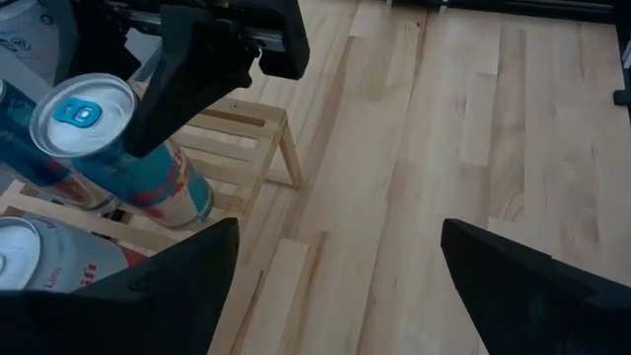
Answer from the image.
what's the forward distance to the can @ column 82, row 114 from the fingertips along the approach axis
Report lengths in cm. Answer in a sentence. The axial distance from the jaws to the can @ column 82, row 114 is 6.6 cm.
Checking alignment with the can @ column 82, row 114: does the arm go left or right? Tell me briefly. The can @ column 82, row 114 lies to the gripper's left.
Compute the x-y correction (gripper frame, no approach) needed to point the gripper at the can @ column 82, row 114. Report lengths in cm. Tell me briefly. Go 13.1 cm left and 3.2 cm up.
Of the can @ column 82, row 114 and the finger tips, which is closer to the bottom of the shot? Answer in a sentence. The finger tips are nearer the bottom of the shot than the can @ column 82, row 114.
